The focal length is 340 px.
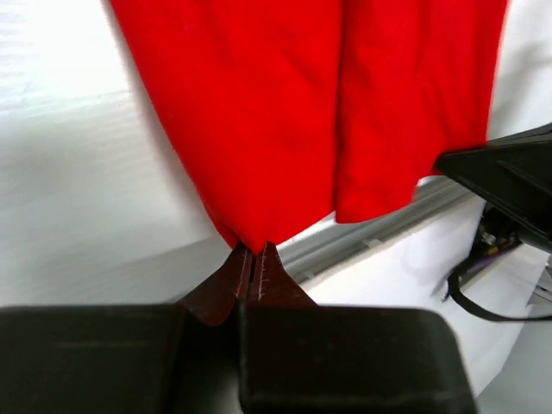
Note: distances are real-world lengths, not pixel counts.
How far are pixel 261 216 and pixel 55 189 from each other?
0.08m

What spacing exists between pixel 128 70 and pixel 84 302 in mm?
88

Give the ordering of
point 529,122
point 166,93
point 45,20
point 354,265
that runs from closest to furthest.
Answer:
1. point 45,20
2. point 166,93
3. point 354,265
4. point 529,122

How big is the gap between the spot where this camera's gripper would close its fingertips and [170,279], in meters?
0.04

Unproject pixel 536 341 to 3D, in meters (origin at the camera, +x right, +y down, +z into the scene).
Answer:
(0.560, 0.275, 0.704)

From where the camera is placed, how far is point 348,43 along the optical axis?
0.499 feet

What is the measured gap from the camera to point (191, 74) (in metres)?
0.12

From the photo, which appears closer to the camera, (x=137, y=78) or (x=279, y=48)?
(x=137, y=78)

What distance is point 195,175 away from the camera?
13.0 cm

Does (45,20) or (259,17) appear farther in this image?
(259,17)

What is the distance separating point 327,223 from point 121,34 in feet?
0.49

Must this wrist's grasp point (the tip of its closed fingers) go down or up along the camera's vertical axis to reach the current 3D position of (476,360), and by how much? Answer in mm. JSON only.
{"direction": "down", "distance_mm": 242}

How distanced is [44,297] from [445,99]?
0.752ft

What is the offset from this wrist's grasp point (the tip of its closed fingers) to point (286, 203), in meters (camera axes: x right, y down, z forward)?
(0.014, -0.020, 0.014)

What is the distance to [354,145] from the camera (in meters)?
0.17

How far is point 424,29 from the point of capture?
17.6cm

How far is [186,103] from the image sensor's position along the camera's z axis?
0.12 m

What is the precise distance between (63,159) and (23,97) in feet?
0.07

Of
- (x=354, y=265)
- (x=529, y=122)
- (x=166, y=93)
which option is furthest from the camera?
(x=529, y=122)

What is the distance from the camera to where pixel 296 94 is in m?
0.14

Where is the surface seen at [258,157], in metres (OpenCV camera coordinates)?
(-0.005, -0.023, 0.145)

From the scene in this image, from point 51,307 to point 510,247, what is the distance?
0.44 meters

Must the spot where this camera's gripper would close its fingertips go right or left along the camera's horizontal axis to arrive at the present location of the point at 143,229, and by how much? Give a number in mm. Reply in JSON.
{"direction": "left", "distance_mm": 45}

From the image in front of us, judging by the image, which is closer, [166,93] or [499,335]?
[166,93]

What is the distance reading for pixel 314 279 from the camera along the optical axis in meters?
0.22

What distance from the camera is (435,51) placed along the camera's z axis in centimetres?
18.6

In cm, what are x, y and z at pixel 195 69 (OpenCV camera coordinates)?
(-2.5, -4.8, 11.5)
